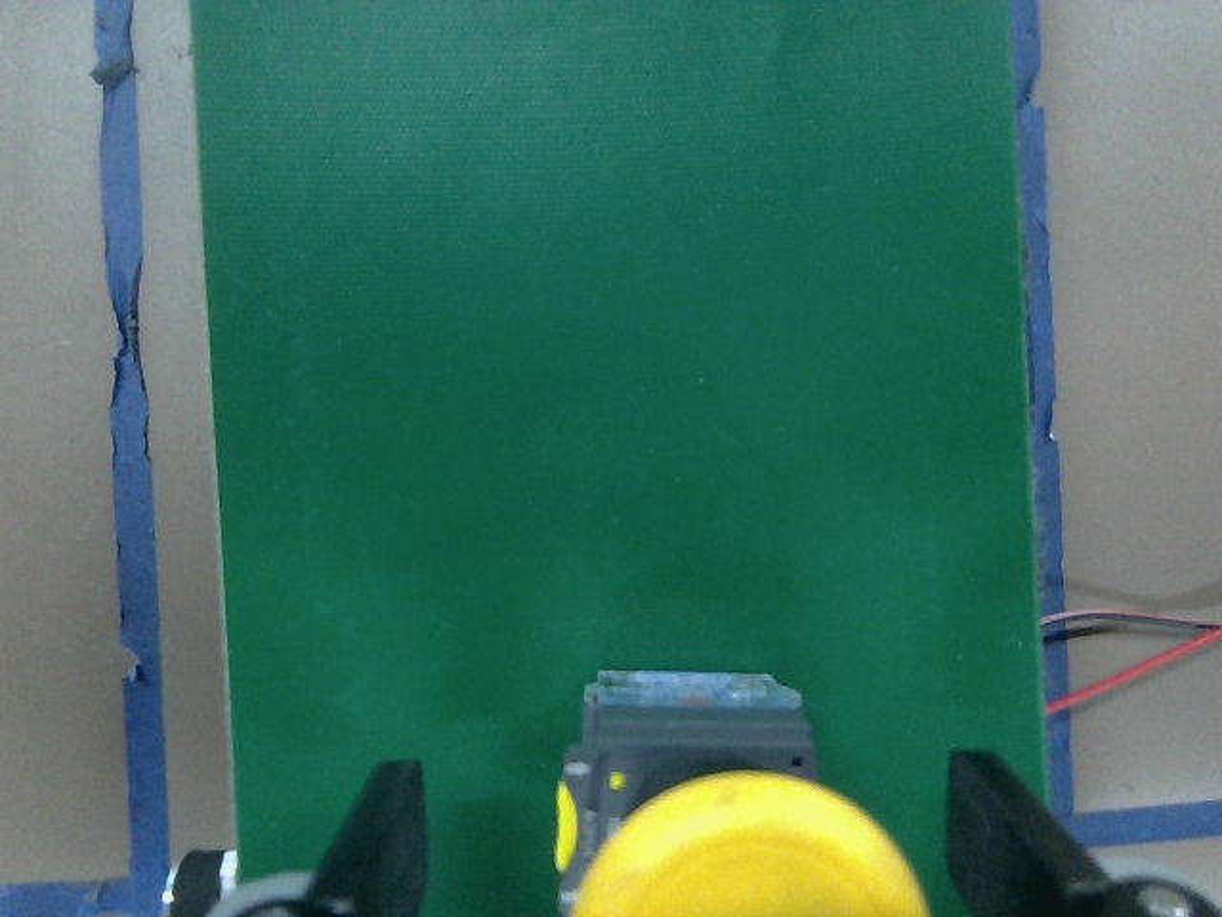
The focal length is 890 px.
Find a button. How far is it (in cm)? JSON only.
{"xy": [747, 841], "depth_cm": 12.3}
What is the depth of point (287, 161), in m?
0.159
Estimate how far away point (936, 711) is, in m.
0.161
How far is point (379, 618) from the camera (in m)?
0.159
